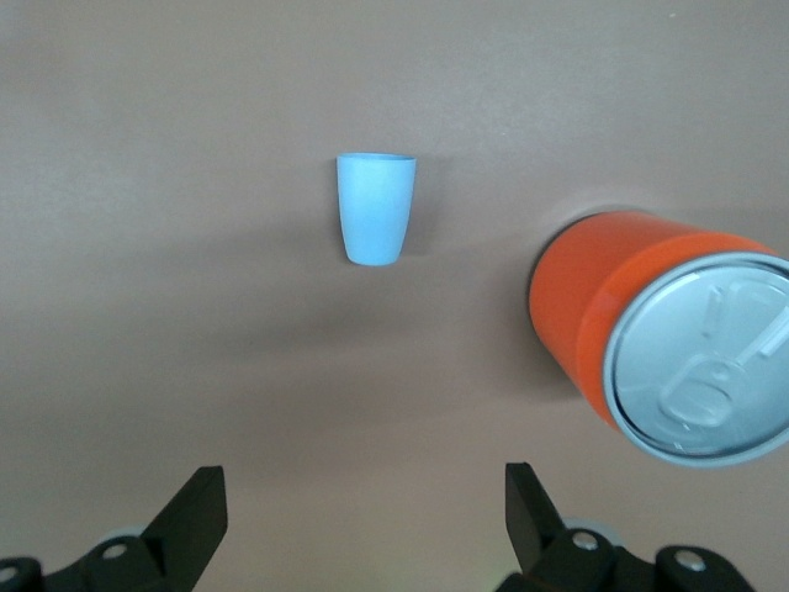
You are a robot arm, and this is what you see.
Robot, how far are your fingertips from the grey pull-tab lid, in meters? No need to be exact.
About 0.29 meters
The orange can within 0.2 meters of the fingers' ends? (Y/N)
N
